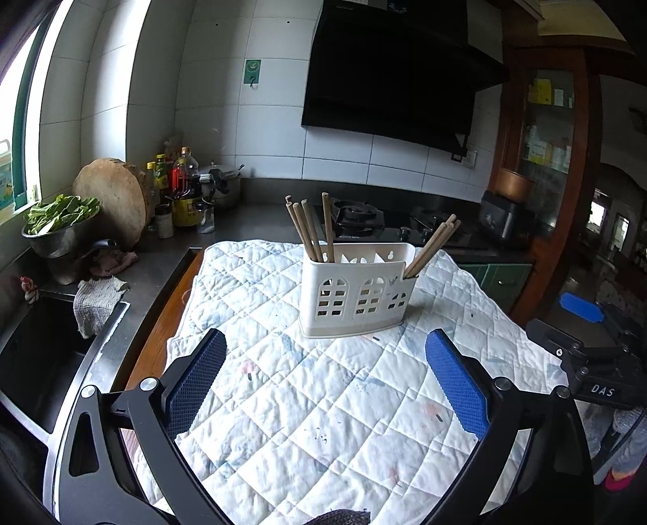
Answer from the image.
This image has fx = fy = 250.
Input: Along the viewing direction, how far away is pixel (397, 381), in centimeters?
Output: 32.6
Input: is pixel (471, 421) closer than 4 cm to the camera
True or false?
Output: false
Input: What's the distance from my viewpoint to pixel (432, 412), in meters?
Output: 0.275
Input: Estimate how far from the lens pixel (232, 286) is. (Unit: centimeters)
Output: 49.3
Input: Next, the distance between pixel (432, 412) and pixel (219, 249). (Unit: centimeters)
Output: 60.6
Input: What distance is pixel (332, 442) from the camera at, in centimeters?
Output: 23.6
